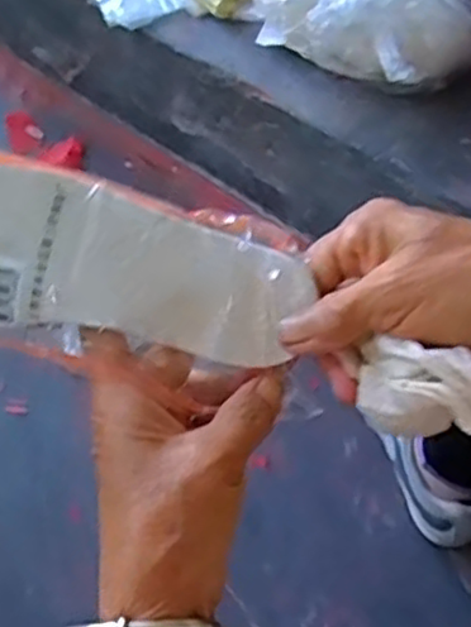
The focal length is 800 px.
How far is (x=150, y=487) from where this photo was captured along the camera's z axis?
0.941 feet

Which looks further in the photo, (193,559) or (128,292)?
(128,292)

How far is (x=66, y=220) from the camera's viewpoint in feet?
1.02

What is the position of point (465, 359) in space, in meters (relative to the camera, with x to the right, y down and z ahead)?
(0.082, 0.016, 0.285)

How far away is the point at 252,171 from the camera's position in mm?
901

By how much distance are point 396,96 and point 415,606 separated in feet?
1.61

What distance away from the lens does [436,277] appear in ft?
0.94

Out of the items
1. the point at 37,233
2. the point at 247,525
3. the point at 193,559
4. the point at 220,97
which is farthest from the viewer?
the point at 220,97

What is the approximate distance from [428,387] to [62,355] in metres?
0.14

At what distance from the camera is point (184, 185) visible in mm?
991

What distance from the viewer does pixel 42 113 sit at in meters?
1.06

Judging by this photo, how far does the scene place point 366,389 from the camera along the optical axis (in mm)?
317

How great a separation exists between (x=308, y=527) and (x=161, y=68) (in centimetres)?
50.3

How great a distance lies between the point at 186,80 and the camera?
0.85m

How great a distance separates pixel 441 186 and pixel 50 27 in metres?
0.50

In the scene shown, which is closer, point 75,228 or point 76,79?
point 75,228

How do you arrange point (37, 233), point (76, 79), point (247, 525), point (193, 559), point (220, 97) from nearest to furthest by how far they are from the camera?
point (193, 559), point (37, 233), point (247, 525), point (220, 97), point (76, 79)

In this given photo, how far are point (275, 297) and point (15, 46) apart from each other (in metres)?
0.82

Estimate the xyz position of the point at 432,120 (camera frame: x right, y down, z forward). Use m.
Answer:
(0.197, -0.193, 0.797)

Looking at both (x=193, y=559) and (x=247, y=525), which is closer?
(x=193, y=559)

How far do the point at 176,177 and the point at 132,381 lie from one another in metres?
0.70

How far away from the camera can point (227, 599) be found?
0.73 metres

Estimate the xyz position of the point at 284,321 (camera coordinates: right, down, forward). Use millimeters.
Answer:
(20, 3, 321)
